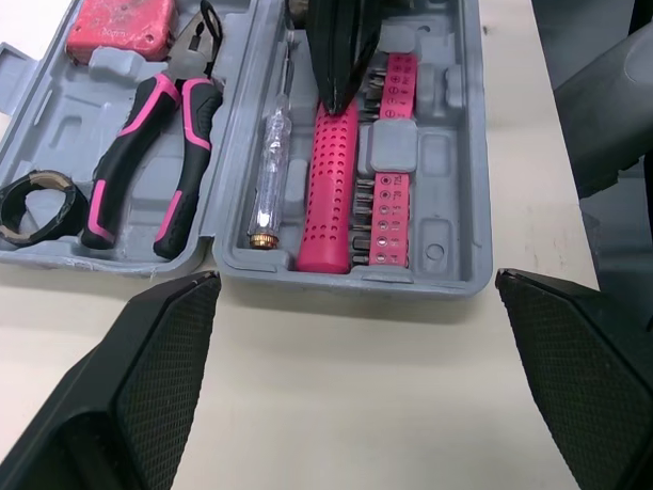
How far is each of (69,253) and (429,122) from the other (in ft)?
0.601

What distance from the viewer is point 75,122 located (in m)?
0.237

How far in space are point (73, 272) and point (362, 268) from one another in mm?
142

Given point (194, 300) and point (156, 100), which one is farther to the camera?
point (156, 100)

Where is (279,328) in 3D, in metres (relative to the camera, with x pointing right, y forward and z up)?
(-0.020, 0.183, -0.036)

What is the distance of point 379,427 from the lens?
163 mm

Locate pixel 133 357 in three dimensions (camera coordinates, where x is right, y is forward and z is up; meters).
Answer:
(-0.028, 0.061, -0.016)

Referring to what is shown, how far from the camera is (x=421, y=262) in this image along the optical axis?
0.592ft

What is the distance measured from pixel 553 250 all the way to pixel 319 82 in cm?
12.7

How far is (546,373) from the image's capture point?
8.0 cm

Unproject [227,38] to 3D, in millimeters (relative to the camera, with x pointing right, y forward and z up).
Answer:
(-57, 242, 118)

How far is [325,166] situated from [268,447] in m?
0.119

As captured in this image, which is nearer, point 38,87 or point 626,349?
point 626,349

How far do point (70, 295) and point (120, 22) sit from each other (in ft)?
0.524

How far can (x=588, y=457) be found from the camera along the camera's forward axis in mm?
68

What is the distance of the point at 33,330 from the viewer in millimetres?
200

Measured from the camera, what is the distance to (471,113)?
0.657ft

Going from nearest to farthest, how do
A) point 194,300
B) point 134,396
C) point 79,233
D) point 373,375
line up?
1. point 134,396
2. point 194,300
3. point 373,375
4. point 79,233

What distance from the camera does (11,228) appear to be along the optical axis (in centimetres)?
20.6

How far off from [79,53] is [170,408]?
25.3 centimetres

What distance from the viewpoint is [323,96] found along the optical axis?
0.629 ft

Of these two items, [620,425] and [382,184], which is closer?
[620,425]

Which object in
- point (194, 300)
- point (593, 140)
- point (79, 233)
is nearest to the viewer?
point (194, 300)
